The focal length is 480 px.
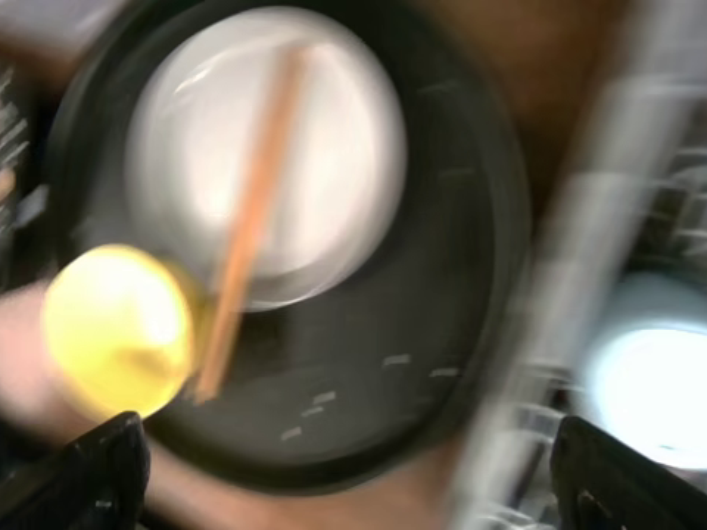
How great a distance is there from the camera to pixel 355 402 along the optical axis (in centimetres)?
32.4

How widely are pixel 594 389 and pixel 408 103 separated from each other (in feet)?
0.62

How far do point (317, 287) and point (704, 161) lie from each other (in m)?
0.22

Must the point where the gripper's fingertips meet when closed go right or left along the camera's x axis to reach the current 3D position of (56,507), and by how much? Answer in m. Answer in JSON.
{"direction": "left", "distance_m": 0.040}

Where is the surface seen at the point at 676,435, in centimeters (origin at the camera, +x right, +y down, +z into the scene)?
(11.5, 6.0, 17.1)

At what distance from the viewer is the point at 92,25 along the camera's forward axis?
362 millimetres

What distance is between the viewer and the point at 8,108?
0.40m

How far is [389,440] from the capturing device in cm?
31.5

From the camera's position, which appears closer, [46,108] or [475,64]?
[475,64]

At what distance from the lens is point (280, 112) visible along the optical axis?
309mm

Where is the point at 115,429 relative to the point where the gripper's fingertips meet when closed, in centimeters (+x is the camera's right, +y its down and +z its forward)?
(-3.9, -0.6, -1.2)

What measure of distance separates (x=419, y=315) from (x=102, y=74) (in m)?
0.30

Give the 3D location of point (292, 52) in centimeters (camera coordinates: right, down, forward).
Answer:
(-4.0, -13.9, 31.0)

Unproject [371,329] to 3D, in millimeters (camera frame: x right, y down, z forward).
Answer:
(12, 42, 314)

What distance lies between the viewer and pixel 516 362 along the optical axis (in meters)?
0.25

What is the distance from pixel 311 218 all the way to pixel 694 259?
21.5 cm

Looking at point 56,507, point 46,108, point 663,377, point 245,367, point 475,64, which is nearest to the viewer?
point 56,507

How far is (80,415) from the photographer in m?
0.42

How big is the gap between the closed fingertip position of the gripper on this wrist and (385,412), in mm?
232

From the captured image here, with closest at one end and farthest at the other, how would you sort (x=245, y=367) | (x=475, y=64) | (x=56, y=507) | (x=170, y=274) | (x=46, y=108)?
(x=56, y=507)
(x=475, y=64)
(x=170, y=274)
(x=245, y=367)
(x=46, y=108)

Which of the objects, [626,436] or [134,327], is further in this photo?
[134,327]

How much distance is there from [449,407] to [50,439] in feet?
1.23

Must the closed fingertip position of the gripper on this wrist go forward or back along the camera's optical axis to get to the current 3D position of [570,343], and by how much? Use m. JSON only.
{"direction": "forward", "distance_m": 0.090}

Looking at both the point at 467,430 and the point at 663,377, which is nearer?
the point at 663,377

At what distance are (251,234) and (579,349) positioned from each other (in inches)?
8.07

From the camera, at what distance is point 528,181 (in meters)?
0.27

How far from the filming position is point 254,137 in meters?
0.33
